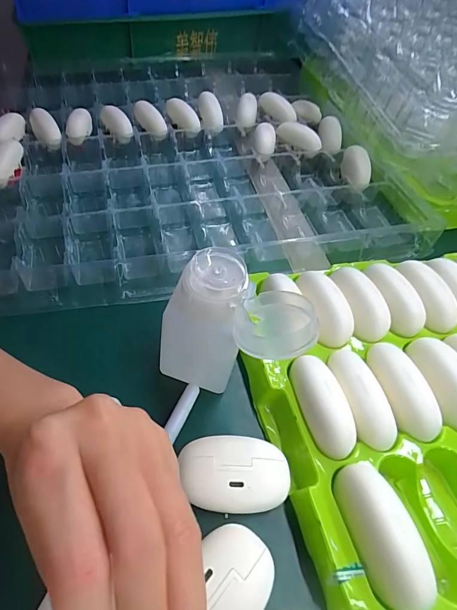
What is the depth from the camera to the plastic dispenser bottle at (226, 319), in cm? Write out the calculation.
Edges: (161, 320), (316, 320)
Physical size across the view ≈ 9.9 cm
Size in the image = 316 - 161 = 155 px
Focal length ≈ 370 px
Distance = focal length · physical size / size in the image = 370 · 9.9 / 155 = 23.6 cm
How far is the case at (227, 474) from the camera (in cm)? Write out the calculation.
Edges: (180, 474), (290, 474)
Physical size across the view ≈ 6.9 cm
Size in the image = 290 - 180 = 110 px
Distance = focal length · physical size / size in the image = 370 · 6.9 / 110 = 23.2 cm
